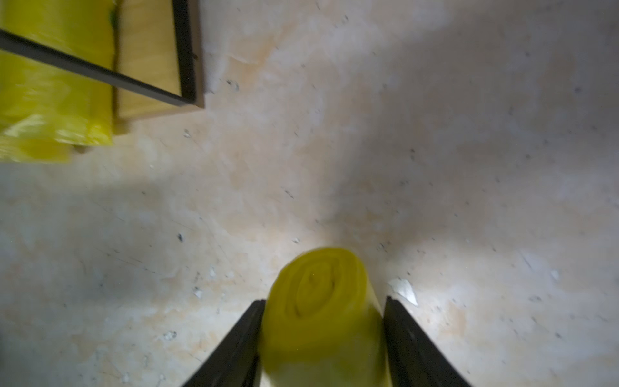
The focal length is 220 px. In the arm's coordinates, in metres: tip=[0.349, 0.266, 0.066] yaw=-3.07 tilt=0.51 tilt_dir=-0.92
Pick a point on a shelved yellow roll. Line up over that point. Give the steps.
Shelved yellow roll: at (321, 344)
Spot straight below the gripper: (320, 311)
Offset right in the picture ≈ 0.007 m
Offset up in the picture ≈ 0.005 m, ignoring height (the point only appears below the landing spot because of the viewpoint)
Picture right, in the arm's axes = (cos(yaw), sin(yaw)) = (cos(-3.07), sin(-3.07)) = (-0.997, -0.072)
Picture up, in the arm's axes = (-sin(yaw), cos(yaw)) = (0.072, -0.997)
Move = offset right · picture right + offset up · picture up = 0.007 · (-0.997, -0.072) + 0.005 · (0.072, -0.997) = (-0.007, -0.005) m
New position = tip + move = (0.349, 0.266) + (-0.007, -0.005) = (0.342, 0.261) m
Distance to move = √((-0.007)² + (-0.005)²) = 0.009 m
Lined up already (within 0.02 m)? 0.009 < 0.02, so yes
